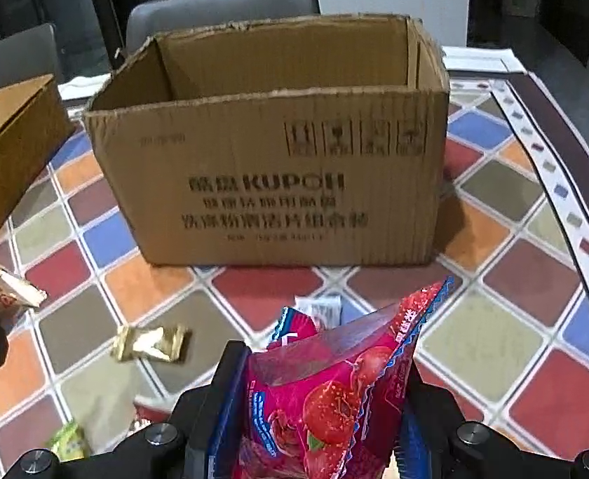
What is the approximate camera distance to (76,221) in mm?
419

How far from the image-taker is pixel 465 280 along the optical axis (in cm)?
30.9

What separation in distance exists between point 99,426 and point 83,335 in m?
0.084

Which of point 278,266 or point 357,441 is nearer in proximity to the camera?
point 357,441

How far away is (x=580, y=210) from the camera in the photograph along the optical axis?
34.0 cm

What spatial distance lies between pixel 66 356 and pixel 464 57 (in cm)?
65.6

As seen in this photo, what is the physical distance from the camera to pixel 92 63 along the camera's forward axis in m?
1.640

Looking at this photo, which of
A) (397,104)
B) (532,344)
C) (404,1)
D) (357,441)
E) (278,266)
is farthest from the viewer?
(404,1)

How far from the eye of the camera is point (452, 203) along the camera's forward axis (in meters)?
0.369

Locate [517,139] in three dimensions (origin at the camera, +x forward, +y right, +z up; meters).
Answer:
(0.429, 0.248, 0.111)

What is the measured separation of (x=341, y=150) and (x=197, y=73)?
0.195 metres

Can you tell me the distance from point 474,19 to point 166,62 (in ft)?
10.388

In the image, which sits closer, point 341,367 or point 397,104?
point 341,367

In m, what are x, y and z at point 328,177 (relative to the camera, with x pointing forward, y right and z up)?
(0.266, 0.021, 0.039)

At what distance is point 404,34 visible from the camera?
0.325 m

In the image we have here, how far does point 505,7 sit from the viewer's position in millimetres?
2781

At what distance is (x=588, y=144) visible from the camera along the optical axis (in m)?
1.588

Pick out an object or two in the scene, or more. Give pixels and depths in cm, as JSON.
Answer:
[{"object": "gold-wrapped candy", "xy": [155, 343], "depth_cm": 29.5}, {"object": "open cardboard box", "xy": [281, 188], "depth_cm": 27.7}, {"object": "pink packet", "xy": [334, 419], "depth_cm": 8.1}]
